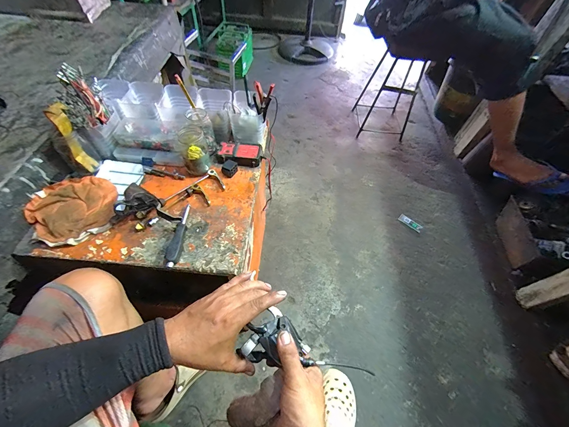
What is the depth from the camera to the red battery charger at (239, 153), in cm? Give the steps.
Opposite edges: (216, 154), (262, 157)
Physical size parallel to the image plane ≈ 11.5 cm
Size in the image = sqrt((262 - 216)^2 + (157 - 154)^2) = 46 px
Focal length ≈ 270 px
Distance = focal length * physical size / size in the image = 270 * 11.5 / 46 = 67.5 cm
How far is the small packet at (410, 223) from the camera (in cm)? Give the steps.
Opposite edges: (399, 216), (420, 230)
Physical size parallel to the image plane ≈ 11.8 cm
Size in the image = sqrt((420 - 399)^2 + (230 - 216)^2) = 25 px
Distance = focal length * physical size / size in the image = 270 * 11.8 / 25 = 127.4 cm
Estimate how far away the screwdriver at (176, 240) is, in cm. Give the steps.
Opposite edges: (189, 205), (168, 267)
Physical size parallel to the image plane ≈ 13.3 cm
Size in the image = sqrt((189 - 168)^2 + (267 - 205)^2) = 65 px
Distance = focal length * physical size / size in the image = 270 * 13.3 / 65 = 55.2 cm
